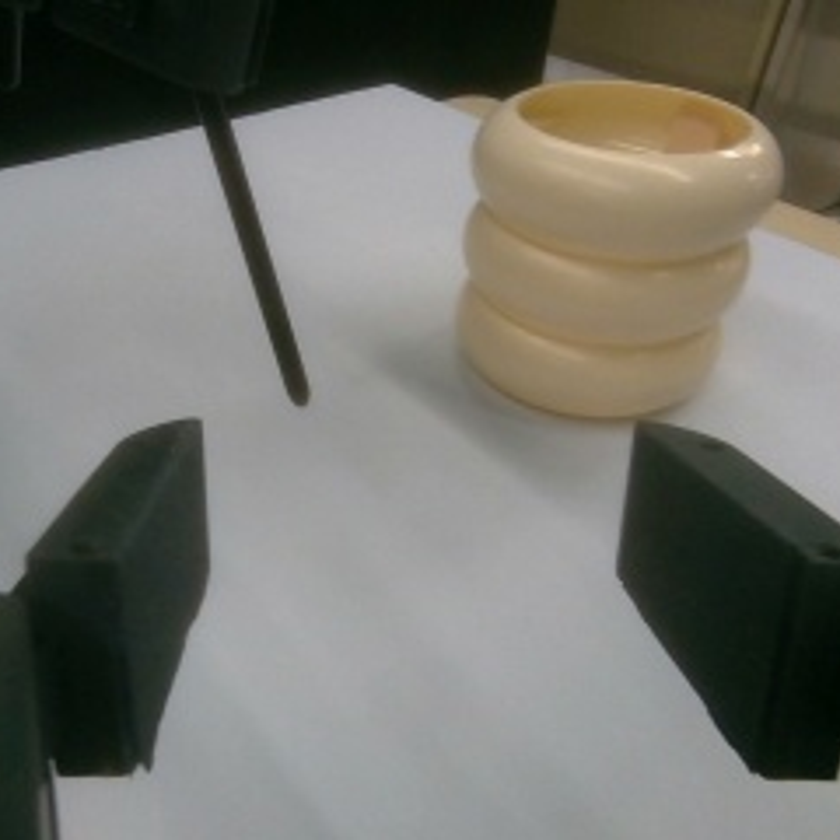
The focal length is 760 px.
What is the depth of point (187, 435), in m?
0.095
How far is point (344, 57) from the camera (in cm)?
92.1
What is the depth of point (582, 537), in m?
0.243
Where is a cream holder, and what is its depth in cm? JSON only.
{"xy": [628, 166], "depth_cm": 22.9}
